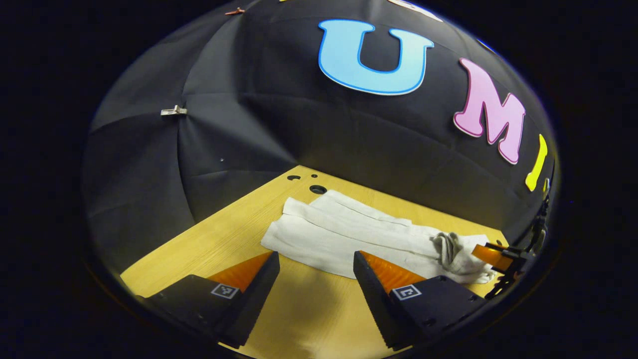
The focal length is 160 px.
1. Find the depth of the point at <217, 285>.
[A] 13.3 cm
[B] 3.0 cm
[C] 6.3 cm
[C] 6.3 cm
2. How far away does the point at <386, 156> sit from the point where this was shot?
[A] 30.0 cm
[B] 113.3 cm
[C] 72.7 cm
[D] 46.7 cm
[D] 46.7 cm
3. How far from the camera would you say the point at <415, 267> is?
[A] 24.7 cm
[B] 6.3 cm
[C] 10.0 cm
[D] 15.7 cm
[A] 24.7 cm
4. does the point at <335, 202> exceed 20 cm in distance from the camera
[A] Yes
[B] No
[A] Yes
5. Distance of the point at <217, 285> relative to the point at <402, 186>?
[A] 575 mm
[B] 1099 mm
[A] 575 mm
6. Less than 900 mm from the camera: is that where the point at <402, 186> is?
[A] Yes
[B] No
[A] Yes
